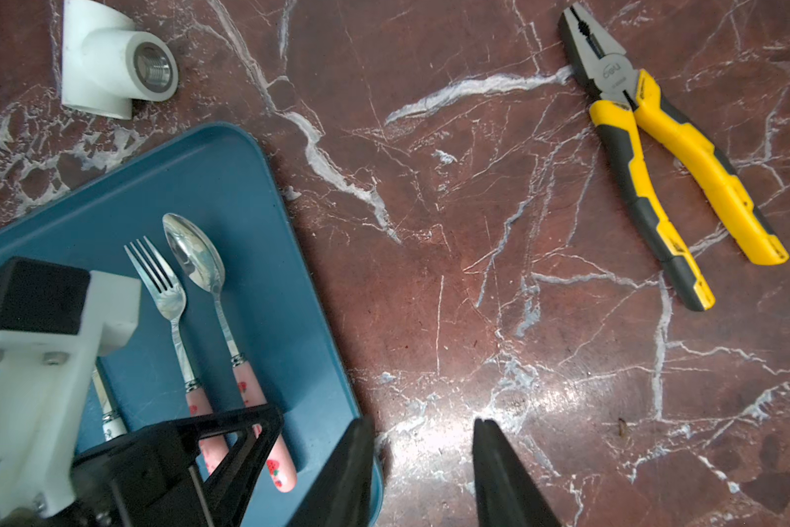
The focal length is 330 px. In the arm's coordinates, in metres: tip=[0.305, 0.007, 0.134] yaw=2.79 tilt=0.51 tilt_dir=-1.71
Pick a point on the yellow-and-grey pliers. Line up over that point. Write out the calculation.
Yellow-and-grey pliers: at (631, 103)
Where the gripper would land: (444, 337)
Offset right in the image ~ 0.106 m
Offset up in the image ~ 0.130 m
Image right, in the arm's axes = (cos(yaw), sin(yaw)) = (cos(2.79), sin(2.79)) = (-0.939, 0.344)
Image up, in the arm's axes = (-sin(yaw), cos(yaw)) = (-0.344, -0.939)
Move = offset right * image right + offset up * image up = 0.106 * (-0.939, 0.344) + 0.130 * (-0.344, -0.939) = (-0.144, -0.086) m
Target = tip + move = (0.305, 0.007) + (-0.144, -0.086) = (0.161, -0.079) m
Length of the move = sqrt((-0.144)**2 + (-0.086)**2) = 0.168 m
Lined up already (within 0.02 m)? 0.168 >= 0.02, so no
